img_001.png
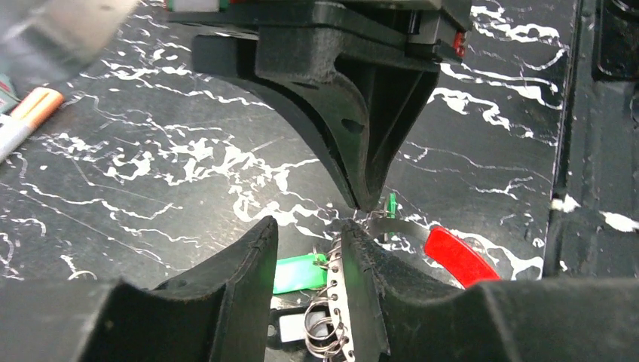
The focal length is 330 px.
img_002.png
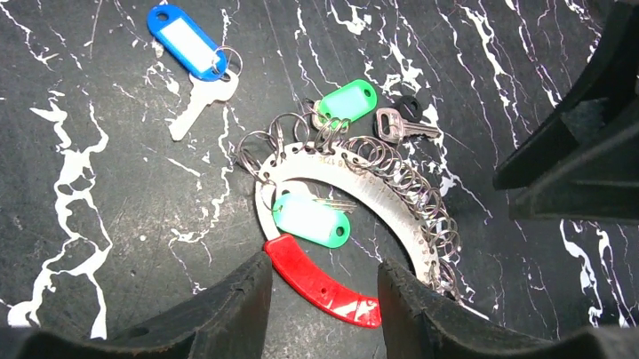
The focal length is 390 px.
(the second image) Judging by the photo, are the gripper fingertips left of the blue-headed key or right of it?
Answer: right
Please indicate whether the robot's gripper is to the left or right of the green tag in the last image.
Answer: right
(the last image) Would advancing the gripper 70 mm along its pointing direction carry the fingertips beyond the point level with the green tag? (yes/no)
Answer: yes
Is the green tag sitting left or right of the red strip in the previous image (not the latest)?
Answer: left
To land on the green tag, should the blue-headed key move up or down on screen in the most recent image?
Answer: down
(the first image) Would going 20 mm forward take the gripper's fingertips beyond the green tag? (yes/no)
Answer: yes
